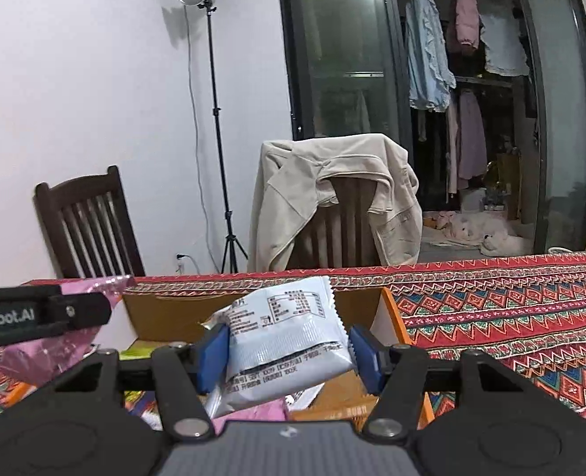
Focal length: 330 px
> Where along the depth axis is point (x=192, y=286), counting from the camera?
Roughly 55.1 centimeters.
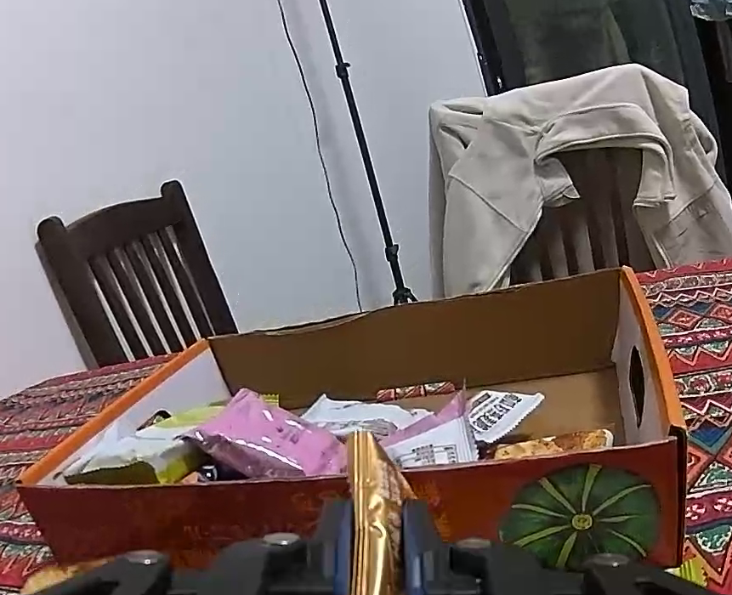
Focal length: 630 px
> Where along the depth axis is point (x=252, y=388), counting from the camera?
Roughly 50.1 centimeters.
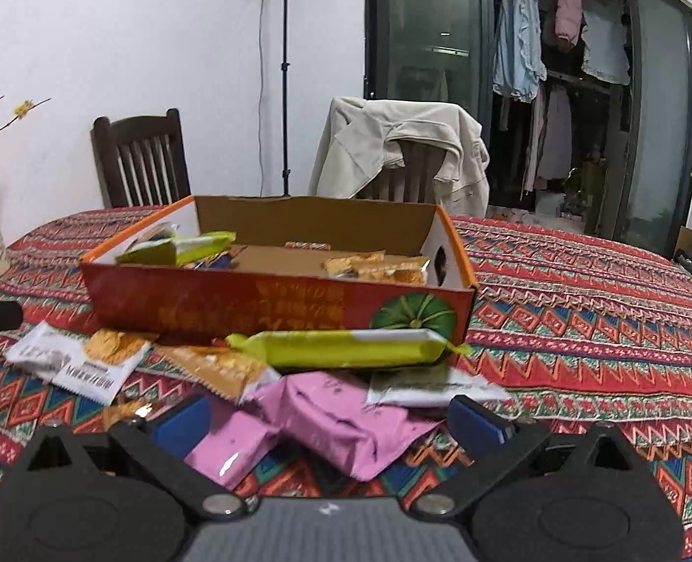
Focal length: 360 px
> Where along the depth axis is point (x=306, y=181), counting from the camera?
Roughly 184.1 centimeters.
